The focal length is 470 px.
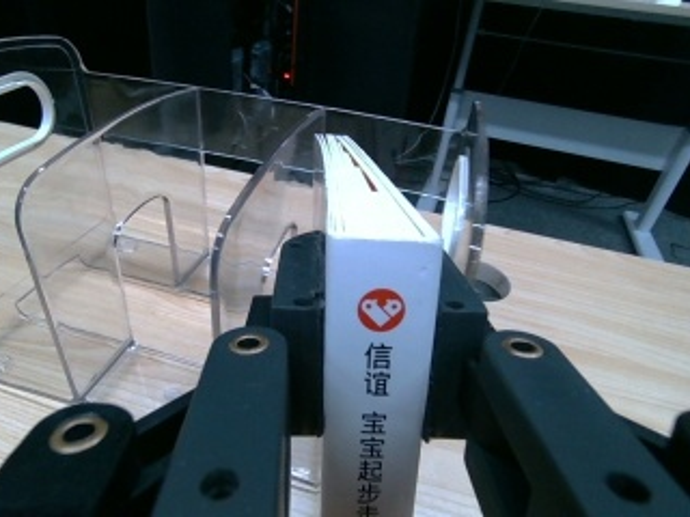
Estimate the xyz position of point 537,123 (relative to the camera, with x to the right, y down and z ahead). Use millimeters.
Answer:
(663, -465, 1648)

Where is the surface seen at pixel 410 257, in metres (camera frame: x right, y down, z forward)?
(0.010, 0.000, 0.070)

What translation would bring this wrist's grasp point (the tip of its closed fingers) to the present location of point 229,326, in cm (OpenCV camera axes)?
(-4.7, 1.9, 6.3)

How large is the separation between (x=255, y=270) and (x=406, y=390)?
0.425 ft

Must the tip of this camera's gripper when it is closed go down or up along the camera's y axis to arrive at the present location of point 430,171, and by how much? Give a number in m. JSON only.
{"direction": "up", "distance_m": 0.053}

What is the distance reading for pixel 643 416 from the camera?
0.877ft

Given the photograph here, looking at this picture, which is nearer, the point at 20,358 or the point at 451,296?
the point at 451,296

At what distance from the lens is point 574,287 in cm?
35.7

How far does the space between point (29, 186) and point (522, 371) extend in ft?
0.580

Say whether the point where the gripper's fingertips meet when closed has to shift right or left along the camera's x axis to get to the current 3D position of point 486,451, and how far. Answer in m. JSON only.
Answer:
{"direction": "right", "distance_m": 0.019}

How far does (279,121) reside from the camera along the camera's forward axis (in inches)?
10.64

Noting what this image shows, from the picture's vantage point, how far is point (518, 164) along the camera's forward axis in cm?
204.6

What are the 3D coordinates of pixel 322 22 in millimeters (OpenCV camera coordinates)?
(-76, -777, 1533)

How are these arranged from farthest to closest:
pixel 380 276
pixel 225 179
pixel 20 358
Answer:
pixel 225 179
pixel 20 358
pixel 380 276

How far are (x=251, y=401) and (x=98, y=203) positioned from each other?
0.614 feet

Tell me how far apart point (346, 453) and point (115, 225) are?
7.50 inches

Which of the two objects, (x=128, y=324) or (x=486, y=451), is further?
(x=128, y=324)

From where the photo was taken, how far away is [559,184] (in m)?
2.015

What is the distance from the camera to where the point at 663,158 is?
1.594 metres

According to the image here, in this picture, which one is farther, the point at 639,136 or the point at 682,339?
the point at 639,136

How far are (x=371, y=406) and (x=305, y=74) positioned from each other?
1722 mm

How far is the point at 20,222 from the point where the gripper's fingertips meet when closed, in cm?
13.4

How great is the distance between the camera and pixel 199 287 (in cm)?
31.0

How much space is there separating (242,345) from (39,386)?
0.737ft

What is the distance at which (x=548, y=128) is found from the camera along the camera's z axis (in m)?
1.647

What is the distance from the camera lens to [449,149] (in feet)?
0.803

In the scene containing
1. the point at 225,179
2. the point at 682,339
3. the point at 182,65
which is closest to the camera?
the point at 682,339
